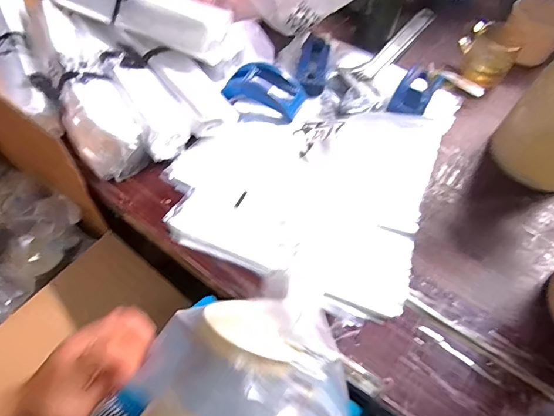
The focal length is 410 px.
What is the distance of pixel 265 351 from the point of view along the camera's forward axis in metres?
0.299

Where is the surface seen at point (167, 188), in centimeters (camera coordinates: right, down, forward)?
(-15.6, -2.8, 58.6)

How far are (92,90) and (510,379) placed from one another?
64.9 cm

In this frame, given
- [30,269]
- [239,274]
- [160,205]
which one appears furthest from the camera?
[30,269]

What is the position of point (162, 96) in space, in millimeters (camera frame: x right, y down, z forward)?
(-171, -166, 615)

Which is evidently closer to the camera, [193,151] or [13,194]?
[193,151]

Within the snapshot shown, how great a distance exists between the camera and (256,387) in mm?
290

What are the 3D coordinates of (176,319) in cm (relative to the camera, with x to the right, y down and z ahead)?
(-8.4, 9.3, 34.4)

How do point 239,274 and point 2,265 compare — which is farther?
point 2,265

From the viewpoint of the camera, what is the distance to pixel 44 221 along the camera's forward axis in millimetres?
664

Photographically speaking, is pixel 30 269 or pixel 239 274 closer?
pixel 239 274

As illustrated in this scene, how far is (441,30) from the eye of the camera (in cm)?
84.8

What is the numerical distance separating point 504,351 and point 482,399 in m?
0.068

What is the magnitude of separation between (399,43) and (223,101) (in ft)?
1.200

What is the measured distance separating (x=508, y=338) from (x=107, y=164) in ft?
1.846

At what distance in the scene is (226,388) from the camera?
0.294 meters

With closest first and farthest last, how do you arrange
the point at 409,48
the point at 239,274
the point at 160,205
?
the point at 239,274 < the point at 160,205 < the point at 409,48

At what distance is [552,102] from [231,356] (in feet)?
1.800

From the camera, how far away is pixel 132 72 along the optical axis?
0.630 m

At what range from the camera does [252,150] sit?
1.990 feet

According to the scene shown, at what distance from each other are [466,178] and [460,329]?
24.2 centimetres

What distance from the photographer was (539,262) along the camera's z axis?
554mm

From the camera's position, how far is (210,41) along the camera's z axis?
2.016 ft
